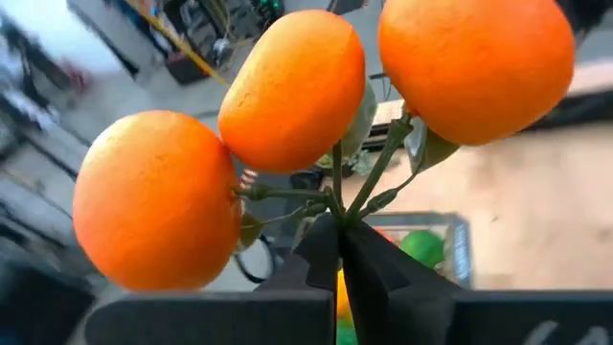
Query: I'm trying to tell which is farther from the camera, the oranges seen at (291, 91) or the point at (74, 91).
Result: That would be the point at (74, 91).
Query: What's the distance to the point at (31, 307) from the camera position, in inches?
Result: The camera is 71 inches from the point at (31, 307).
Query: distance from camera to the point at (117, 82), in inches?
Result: Somewhere near 155 inches.
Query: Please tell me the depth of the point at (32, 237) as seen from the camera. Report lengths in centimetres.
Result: 252 centimetres or so.
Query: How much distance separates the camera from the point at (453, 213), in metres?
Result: About 0.53 metres.
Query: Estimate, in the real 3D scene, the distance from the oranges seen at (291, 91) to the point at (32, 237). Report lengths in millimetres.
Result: approx 3373 millimetres
